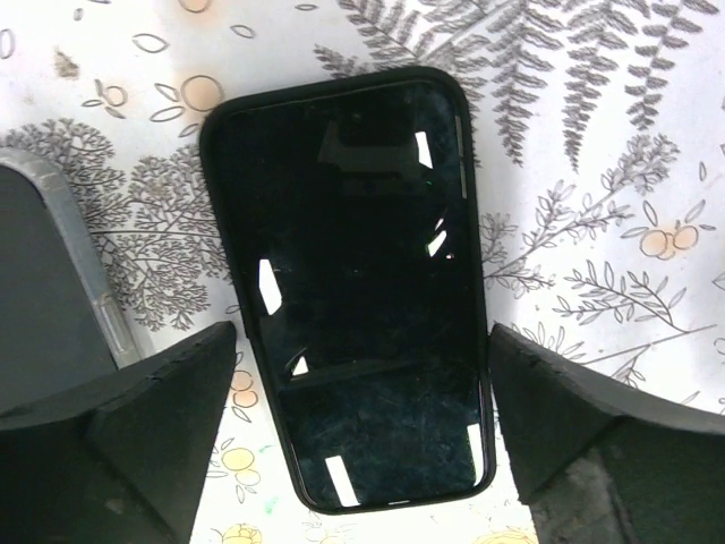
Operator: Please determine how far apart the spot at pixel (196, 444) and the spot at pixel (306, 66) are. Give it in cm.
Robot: 10.7 cm
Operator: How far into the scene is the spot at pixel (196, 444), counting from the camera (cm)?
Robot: 11.6 cm
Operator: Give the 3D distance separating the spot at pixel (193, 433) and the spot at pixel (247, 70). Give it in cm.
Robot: 10.0 cm
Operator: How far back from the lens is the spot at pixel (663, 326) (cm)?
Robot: 15.7 cm
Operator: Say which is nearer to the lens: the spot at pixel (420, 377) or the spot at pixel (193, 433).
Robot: The spot at pixel (193, 433)
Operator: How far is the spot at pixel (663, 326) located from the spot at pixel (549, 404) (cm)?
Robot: 8.8 cm
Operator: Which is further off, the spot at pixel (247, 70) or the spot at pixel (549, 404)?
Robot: The spot at pixel (247, 70)
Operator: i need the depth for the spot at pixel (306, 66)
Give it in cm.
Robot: 12.3 cm
